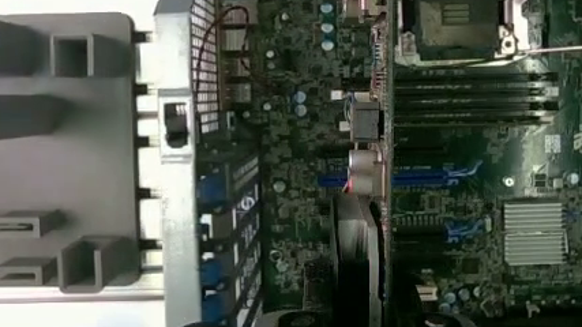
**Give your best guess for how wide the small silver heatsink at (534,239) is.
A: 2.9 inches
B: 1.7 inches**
B

